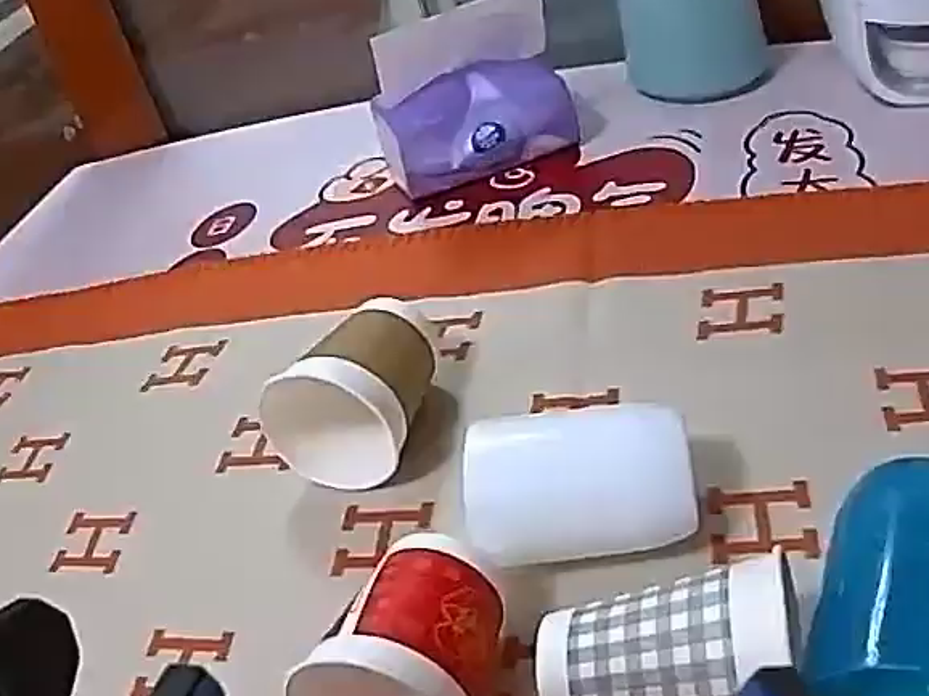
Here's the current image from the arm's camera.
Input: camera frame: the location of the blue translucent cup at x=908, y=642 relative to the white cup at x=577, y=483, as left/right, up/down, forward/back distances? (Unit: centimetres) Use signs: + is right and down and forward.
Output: (9.4, 4.5, -10.9)
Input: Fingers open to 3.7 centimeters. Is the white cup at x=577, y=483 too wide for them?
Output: yes
